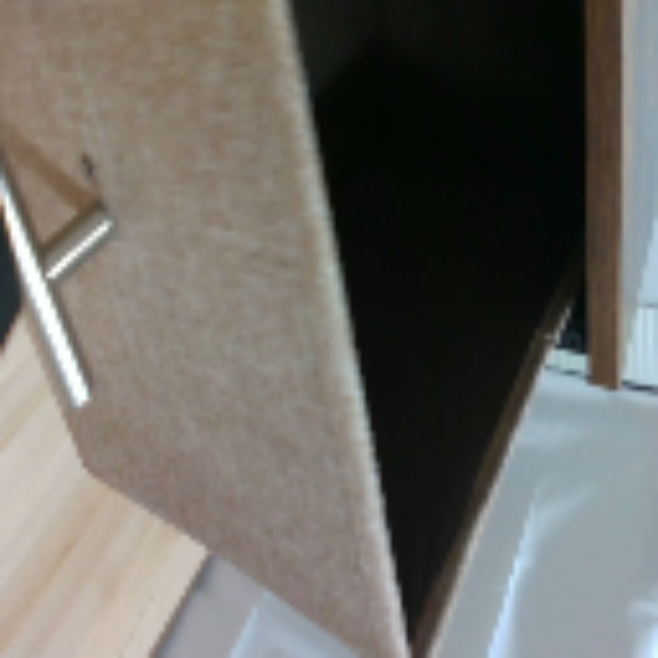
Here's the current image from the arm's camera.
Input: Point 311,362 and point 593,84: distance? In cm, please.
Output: 16.5 cm
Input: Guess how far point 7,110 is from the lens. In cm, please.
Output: 21.9 cm
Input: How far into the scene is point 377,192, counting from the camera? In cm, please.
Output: 44.4 cm
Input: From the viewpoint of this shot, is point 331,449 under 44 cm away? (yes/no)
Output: yes
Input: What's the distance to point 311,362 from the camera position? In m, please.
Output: 0.173 m
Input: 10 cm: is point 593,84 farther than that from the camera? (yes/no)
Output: yes
